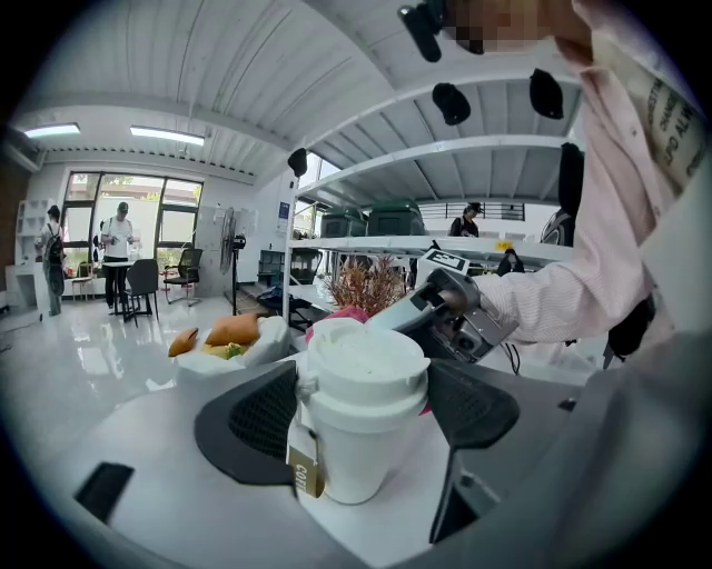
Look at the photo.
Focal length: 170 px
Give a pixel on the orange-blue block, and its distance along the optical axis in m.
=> no orange-blue block in view
Is a white lidded paper cup in the frame?
=> yes
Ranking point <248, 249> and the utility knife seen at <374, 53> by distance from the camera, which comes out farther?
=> no utility knife in view
